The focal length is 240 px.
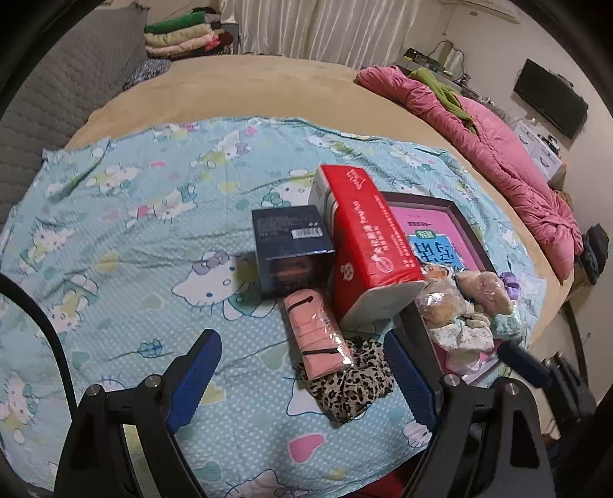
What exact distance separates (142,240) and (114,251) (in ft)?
0.146

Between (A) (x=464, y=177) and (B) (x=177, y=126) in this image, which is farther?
(A) (x=464, y=177)

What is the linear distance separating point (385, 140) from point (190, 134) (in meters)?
0.480

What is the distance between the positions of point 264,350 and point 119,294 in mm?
185

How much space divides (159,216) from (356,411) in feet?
1.105

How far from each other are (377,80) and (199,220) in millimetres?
1085

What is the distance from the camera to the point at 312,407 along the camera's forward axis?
200 millimetres

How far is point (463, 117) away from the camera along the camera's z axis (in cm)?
71.6

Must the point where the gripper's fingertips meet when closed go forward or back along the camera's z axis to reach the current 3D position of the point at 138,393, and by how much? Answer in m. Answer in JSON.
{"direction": "back", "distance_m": 0.070}

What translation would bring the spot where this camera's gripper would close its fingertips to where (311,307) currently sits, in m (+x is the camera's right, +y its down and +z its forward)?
(0.007, 0.005, 0.105)

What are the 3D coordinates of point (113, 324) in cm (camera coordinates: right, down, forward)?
(-21.0, 6.2, 19.1)

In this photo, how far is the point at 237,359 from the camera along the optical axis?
0.213m

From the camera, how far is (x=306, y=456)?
17.0cm

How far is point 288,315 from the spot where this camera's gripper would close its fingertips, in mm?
109

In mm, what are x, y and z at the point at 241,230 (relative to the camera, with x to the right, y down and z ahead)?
(-83, -51, 305)

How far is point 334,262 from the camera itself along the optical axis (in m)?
0.238

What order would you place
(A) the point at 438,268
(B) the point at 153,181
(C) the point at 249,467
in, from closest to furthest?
(C) the point at 249,467
(A) the point at 438,268
(B) the point at 153,181

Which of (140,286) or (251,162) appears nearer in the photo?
(140,286)

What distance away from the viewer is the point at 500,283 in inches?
9.29

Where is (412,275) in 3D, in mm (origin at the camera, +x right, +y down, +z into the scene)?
(97, 7, 198)

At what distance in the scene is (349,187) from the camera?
0.255m

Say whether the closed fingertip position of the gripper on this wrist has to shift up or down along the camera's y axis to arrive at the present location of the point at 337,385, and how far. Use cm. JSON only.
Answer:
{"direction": "down", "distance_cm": 7.6}

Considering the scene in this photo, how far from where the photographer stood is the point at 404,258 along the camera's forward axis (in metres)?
0.208

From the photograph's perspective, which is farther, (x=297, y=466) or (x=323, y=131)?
(x=323, y=131)

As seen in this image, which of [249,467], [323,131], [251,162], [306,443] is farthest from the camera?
[323,131]

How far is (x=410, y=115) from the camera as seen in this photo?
2.521 feet

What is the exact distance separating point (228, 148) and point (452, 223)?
46.4cm
